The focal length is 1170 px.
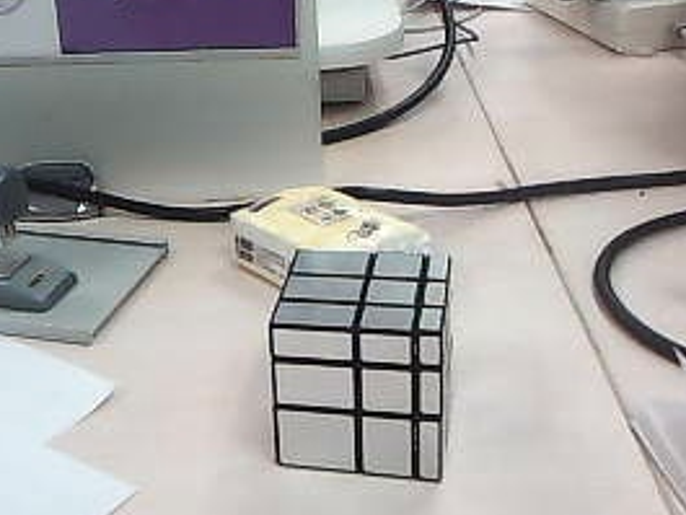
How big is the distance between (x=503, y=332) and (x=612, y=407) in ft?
0.207

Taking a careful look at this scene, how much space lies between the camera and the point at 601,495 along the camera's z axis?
1.322 feet

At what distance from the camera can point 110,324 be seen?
0.504m

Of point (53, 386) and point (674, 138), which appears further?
point (674, 138)

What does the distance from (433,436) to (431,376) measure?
0.023 metres

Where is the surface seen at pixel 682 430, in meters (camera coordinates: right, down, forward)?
(0.115, 0.059, 0.424)

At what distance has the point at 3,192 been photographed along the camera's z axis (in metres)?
0.503

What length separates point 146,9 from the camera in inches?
22.27

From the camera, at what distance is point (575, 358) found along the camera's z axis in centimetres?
47.8

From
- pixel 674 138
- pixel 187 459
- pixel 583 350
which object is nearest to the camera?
pixel 187 459

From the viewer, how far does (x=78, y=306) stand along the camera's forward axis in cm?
51.0

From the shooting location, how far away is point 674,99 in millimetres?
741

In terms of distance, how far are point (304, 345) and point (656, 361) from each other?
15.7cm

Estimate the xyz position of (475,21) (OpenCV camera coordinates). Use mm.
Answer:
(101, -182, 914)

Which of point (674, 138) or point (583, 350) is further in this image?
point (674, 138)

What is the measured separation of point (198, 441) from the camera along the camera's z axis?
428 millimetres

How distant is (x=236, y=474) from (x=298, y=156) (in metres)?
0.242

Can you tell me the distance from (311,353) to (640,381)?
140mm

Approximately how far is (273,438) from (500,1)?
2.019 feet

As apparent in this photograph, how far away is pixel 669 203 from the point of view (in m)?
0.608

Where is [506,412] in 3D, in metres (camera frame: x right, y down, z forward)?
(0.059, 0.056, 0.445)

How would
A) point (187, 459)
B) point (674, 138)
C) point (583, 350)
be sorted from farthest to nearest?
point (674, 138) > point (583, 350) > point (187, 459)
